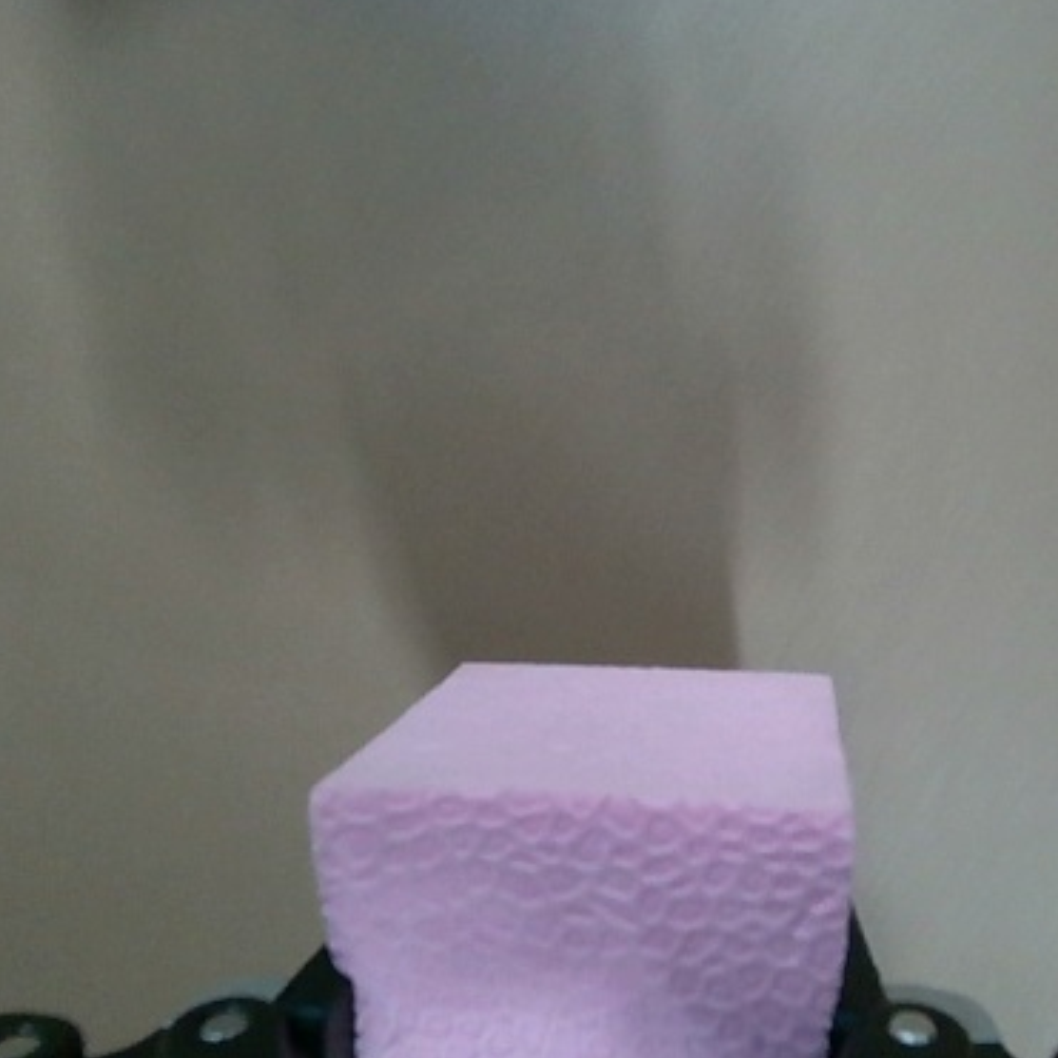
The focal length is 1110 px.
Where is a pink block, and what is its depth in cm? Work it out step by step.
Position in the image: (588, 862)
Edge pixels: (329, 941), (842, 941)
Size in the image = 842 - 329 = 513 px
Actual size ~ 5.6 cm
Depth = focal length * actual size / size in the image = 1110 * 5.6 / 513 = 12.1 cm
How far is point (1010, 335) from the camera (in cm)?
22.1
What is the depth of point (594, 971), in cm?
11.7
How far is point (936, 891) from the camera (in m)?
0.242
